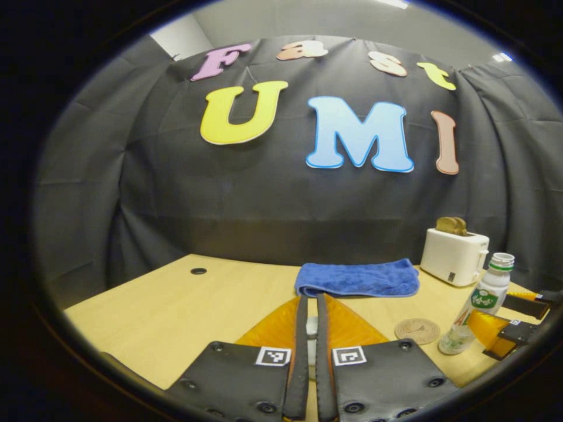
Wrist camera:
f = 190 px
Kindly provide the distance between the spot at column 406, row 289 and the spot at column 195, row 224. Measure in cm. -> 74.6 cm.
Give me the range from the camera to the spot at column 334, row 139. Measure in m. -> 0.586 m.
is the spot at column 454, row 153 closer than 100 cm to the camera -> Yes.
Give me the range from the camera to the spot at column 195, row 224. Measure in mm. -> 675 mm.
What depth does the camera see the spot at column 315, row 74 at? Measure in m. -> 0.620 m.
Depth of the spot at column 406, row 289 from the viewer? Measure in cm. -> 35.6 cm.
